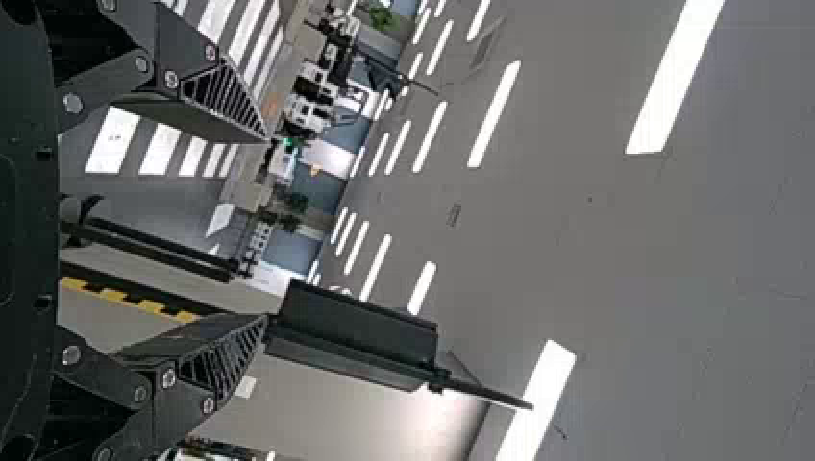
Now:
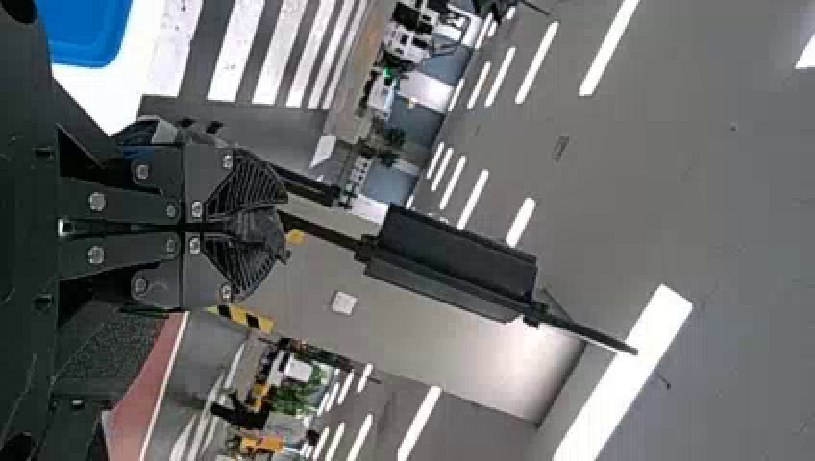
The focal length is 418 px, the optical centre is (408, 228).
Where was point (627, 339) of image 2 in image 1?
[524, 395]
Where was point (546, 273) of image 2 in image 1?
[449, 336]
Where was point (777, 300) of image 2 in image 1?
[636, 348]
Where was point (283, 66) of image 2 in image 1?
[176, 135]
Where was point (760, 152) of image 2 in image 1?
[611, 221]
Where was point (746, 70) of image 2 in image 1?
[594, 153]
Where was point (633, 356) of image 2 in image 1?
[530, 411]
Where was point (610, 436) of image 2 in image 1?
out of view
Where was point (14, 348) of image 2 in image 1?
on the gripper
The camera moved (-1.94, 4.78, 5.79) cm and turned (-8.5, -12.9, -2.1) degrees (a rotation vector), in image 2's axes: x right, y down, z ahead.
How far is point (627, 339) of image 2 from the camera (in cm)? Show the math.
Same point in image 1: (524, 395)
Lens distortion: small
Without the rotation = (524, 395) rotated by (8.5, 12.9, 2.1) degrees = (620, 344)
Parallax in x = 620 − 627 = -7 px, too small to triangulate
Estimated depth ≈ 236.5 cm
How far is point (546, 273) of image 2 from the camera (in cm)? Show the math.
Same point in image 1: (449, 336)
Lens distortion: small
Without the rotation = (449, 336) rotated by (8.5, 12.9, 2.1) degrees = (542, 278)
Parallax in y = 278 − 273 = 5 px, too small to triangulate
Estimated depth ≈ 358.6 cm
